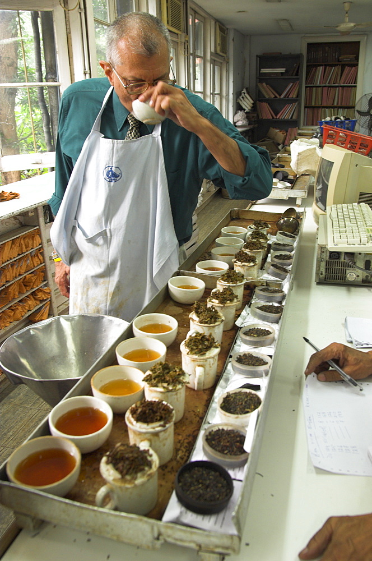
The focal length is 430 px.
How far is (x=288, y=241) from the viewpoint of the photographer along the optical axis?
2.16m

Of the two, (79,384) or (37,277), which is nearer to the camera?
(79,384)

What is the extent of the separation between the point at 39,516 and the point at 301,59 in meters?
9.72

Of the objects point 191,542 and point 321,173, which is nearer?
point 191,542

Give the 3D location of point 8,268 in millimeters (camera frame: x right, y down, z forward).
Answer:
(-1171, -76, 2852)

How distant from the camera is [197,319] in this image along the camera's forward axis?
4.33 ft

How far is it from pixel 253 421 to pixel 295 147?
3225 millimetres

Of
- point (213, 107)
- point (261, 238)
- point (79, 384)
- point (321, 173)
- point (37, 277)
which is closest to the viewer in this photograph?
point (79, 384)

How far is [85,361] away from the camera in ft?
5.02

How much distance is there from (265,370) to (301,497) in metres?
0.33

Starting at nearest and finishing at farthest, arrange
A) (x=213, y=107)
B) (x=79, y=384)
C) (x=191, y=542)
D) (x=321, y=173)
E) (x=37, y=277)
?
(x=191, y=542), (x=79, y=384), (x=213, y=107), (x=321, y=173), (x=37, y=277)

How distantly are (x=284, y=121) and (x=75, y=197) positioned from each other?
8594mm

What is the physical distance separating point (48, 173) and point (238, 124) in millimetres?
5385

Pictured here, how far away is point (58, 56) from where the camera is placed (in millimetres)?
3381

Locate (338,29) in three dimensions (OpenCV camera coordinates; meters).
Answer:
(2.11, -3.48, 6.01)

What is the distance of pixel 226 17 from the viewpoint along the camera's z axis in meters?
6.96

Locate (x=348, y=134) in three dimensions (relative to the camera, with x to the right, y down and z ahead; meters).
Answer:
(1.07, -0.96, 2.87)

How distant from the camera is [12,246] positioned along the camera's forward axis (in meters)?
2.87

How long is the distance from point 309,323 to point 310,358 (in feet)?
1.15

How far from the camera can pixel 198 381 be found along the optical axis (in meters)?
1.14

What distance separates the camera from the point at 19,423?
245 centimetres

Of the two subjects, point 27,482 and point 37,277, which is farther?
point 37,277

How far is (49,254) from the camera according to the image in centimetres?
325
